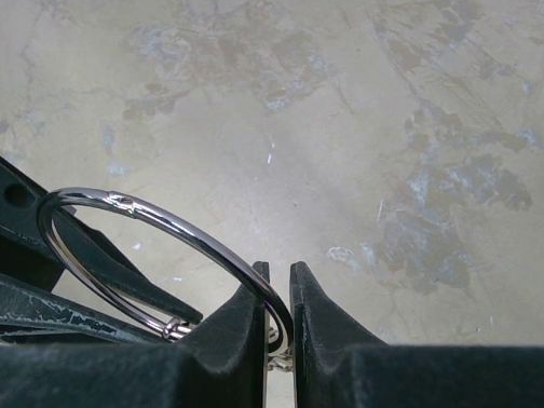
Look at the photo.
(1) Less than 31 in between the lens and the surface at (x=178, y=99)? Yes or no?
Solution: Yes
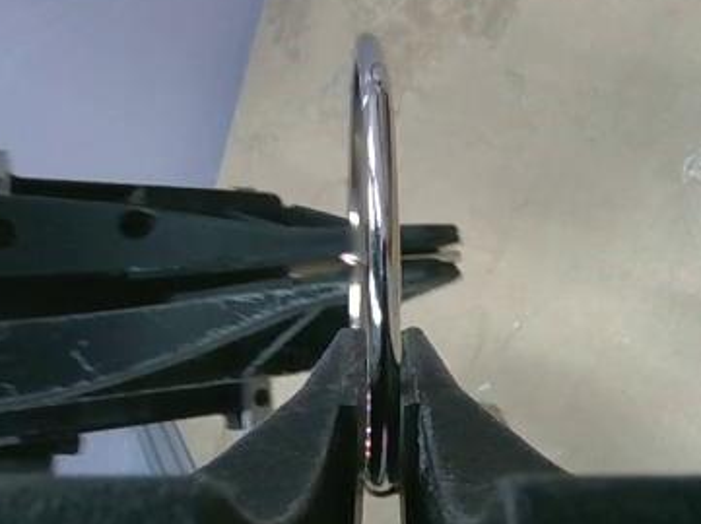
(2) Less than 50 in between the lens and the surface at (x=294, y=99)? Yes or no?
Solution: Yes
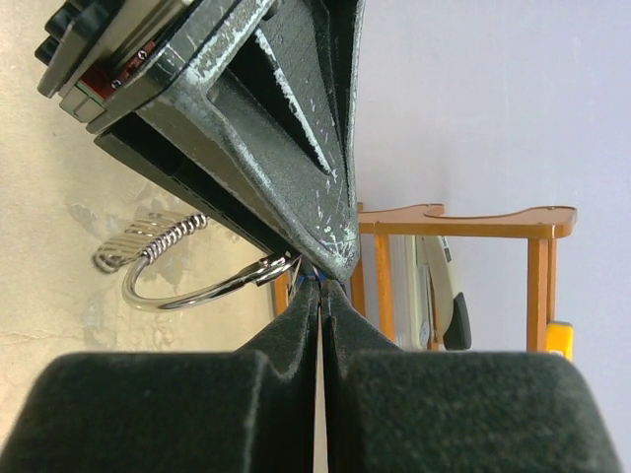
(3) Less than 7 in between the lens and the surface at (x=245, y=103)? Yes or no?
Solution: Yes
